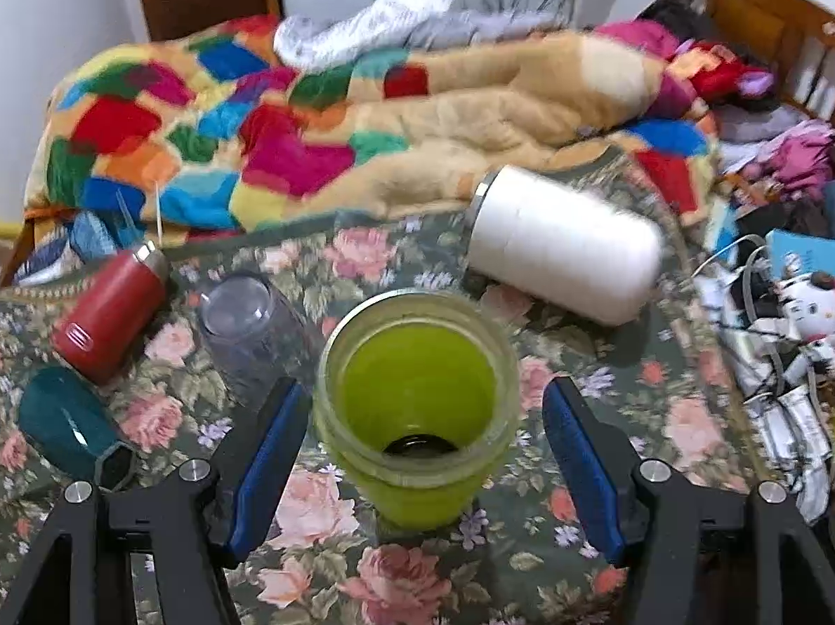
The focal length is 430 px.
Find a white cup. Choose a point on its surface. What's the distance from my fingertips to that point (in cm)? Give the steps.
Where the fingertips would meet: at (425, 388), depth ≈ 13.1 cm
White cup: at (559, 252), depth ≈ 27.9 cm
Forward = object depth - fingertip depth = 27.9 - 13.1 = 14.8 cm
Right of the fingertips ≈ 8.9 cm
Down from the fingertips ≈ -5.1 cm
Total distance = √(forward² + right² + down²) = √(14.8² + 8.9² + (-5.1)²) = 18.0 cm
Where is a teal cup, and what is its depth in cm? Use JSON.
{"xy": [71, 427], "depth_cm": 20.0}
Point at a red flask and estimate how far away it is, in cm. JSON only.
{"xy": [106, 308], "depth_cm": 27.0}
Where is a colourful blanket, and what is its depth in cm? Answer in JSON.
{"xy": [355, 132], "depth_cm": 63.6}
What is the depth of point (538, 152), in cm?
59.5
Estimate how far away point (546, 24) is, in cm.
71.5
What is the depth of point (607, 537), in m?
0.064
